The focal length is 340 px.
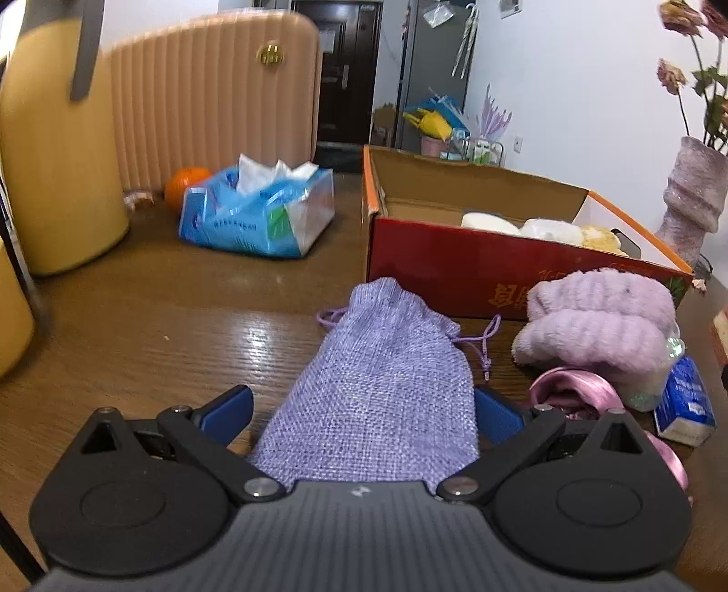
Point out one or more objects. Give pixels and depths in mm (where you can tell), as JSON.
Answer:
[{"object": "fluffy lilac towel roll", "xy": [601, 319], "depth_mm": 136}, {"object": "pink satin cloth", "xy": [573, 392], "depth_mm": 133}, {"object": "small blue tissue pack", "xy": [687, 405]}, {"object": "lavender drawstring pouch", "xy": [382, 387], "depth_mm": 133}]

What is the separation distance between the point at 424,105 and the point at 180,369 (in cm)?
273.9

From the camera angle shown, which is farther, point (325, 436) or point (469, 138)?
point (469, 138)

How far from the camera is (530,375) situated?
7.71 inches

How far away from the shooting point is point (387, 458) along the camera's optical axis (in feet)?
0.35

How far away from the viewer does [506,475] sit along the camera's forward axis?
6.2 centimetres

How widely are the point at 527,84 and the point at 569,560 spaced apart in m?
2.01

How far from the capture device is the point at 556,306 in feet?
0.56

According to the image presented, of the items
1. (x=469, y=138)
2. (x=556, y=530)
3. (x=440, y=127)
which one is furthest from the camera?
(x=440, y=127)

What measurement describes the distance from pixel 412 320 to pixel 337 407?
2.92 inches

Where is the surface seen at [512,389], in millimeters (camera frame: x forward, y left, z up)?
(186, -90, -51)

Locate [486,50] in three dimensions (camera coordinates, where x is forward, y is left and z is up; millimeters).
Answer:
(1879, -915, 1876)

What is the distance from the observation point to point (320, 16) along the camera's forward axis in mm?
3182

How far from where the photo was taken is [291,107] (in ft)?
1.08

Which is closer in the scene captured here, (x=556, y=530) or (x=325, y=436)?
(x=556, y=530)

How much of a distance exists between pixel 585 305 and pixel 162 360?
9.46 inches

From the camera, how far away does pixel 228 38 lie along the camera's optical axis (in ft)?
0.89

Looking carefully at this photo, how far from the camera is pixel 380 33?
10.951 feet
